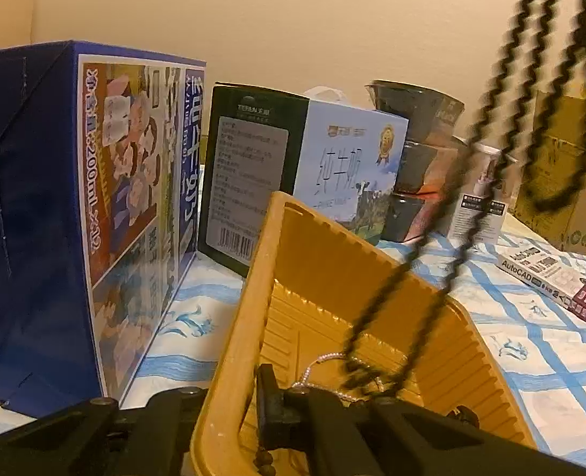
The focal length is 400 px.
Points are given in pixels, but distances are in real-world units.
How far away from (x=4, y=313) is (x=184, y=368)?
0.141 meters

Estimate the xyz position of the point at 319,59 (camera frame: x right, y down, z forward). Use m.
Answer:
(0.091, -0.550, 1.154)

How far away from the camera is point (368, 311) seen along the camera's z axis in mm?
332

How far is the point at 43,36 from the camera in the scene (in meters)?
1.008

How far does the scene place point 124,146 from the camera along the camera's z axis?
0.197 m

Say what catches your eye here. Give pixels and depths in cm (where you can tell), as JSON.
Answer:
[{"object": "blue milk carton box", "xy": [64, 224], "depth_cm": 15.6}, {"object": "yellow tray", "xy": [370, 277], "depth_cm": 33.0}, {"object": "light blue box", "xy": [311, 164], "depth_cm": 38.2}, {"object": "booklet", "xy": [564, 283], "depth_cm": 57.0}, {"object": "thin pearl chain", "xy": [314, 369]}]

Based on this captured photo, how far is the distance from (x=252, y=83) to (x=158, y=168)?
993 mm

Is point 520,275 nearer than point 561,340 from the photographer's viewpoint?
No

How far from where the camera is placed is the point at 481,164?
0.678 metres

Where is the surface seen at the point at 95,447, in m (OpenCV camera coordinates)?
(-0.040, 0.043, 0.067)

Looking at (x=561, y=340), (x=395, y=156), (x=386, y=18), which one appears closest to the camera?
(x=561, y=340)

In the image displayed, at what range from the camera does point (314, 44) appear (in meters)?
1.133

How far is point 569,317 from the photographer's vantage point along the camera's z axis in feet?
1.635

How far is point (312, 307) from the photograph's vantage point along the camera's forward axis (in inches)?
12.80

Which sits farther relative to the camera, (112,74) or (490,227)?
(490,227)

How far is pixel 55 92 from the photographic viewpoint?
0.134 meters

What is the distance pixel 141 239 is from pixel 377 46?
1.148 metres

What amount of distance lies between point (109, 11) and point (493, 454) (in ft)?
4.447
